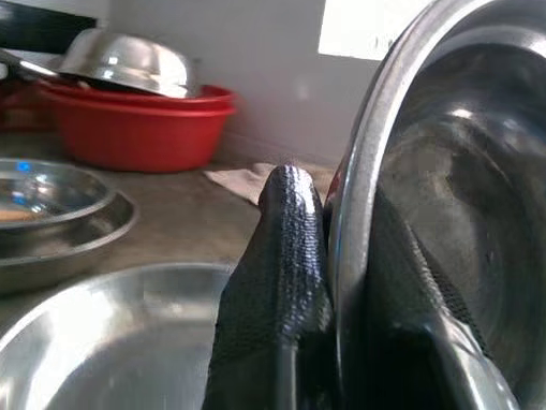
The longest side of the steel bowl at [129, 61] is approximately 17.4cm.
The steel bowl at [129, 61] lies at roughly 58.4cm from the camera.
